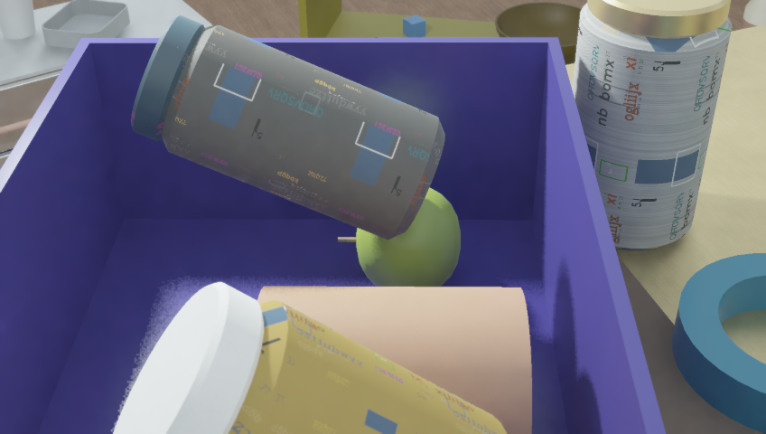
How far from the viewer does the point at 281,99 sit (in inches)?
17.85

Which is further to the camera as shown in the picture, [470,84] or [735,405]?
[470,84]

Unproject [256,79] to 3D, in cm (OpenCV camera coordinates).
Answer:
(-5.7, -6.2, 45.4)

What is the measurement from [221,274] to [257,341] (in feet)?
0.964

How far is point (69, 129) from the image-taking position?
0.515 meters

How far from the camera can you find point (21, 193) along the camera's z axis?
1.484ft

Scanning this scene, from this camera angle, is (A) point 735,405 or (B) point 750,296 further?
(B) point 750,296

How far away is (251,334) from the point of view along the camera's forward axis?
0.281 meters

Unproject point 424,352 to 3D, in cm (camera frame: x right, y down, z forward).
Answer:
(1.6, 5.3, 39.3)

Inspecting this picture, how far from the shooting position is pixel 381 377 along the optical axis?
299 millimetres

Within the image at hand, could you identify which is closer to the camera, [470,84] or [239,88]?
[239,88]

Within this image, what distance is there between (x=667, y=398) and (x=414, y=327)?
0.532 ft

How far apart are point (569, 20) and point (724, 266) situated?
1.079m

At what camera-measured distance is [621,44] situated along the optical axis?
0.515 m

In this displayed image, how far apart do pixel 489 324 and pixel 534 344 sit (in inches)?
4.96

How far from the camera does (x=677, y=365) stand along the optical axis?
0.509 meters

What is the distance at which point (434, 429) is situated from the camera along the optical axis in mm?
298

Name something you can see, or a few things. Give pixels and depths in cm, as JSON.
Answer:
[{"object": "jar", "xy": [288, 127], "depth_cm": 45.3}]
